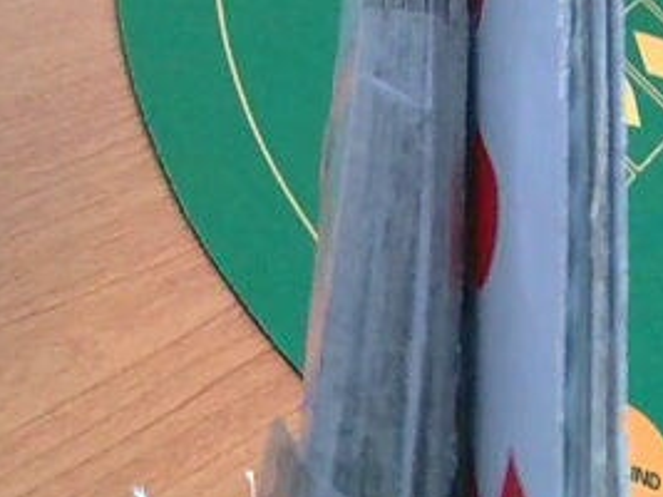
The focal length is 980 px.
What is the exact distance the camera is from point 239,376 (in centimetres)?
29.7

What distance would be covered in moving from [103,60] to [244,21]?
5.7cm

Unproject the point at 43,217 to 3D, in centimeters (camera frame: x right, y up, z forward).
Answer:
(-8.7, 1.0, 29.8)

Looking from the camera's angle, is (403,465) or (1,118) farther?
(1,118)

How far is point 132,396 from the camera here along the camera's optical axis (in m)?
0.28

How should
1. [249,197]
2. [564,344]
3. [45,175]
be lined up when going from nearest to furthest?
[564,344] → [45,175] → [249,197]

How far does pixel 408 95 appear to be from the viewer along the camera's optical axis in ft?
0.26

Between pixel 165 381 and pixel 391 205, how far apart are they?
224 mm

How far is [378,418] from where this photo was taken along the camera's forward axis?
6.9 centimetres

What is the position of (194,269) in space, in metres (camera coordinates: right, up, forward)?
(-0.043, -0.006, 0.308)

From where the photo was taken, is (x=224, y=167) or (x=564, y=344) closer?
(x=564, y=344)

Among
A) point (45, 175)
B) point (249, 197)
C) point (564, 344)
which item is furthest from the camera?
point (249, 197)

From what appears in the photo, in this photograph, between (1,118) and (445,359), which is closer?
(445,359)

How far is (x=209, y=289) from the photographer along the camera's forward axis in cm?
30.7

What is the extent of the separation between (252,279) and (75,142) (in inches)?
2.82

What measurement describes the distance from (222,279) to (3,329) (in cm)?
6.7

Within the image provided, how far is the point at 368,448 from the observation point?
68 millimetres

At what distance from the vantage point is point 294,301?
313 millimetres

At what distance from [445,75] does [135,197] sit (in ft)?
0.80

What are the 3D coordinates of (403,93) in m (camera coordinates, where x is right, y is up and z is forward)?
(0.006, 0.013, 0.079)

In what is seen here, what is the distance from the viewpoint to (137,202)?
311 millimetres

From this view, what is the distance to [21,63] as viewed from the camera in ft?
1.05
